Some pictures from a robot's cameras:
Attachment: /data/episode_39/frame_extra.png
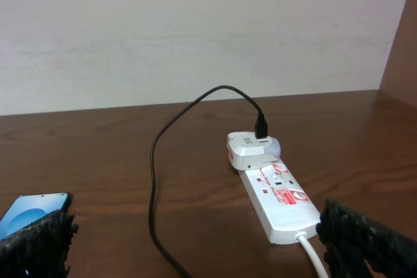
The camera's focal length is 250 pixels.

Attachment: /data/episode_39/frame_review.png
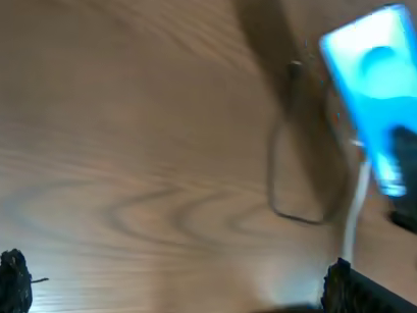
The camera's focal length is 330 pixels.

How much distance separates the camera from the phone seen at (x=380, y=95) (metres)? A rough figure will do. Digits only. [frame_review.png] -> 0.28
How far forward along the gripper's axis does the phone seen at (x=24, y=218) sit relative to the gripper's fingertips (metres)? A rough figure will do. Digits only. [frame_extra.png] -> 0.17
